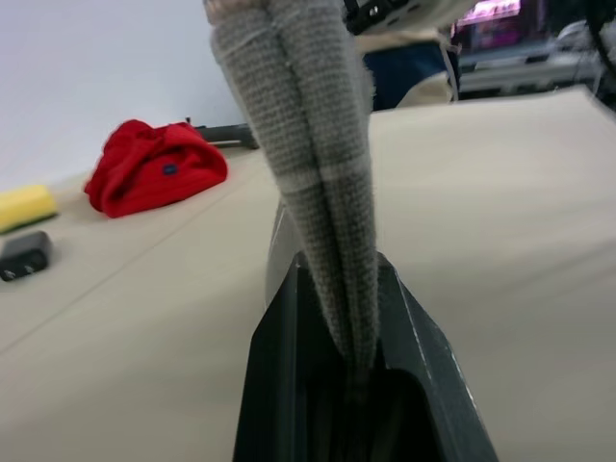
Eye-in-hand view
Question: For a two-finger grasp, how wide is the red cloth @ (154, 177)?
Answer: 154 mm.

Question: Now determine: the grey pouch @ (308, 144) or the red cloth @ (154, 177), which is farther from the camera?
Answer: The red cloth.

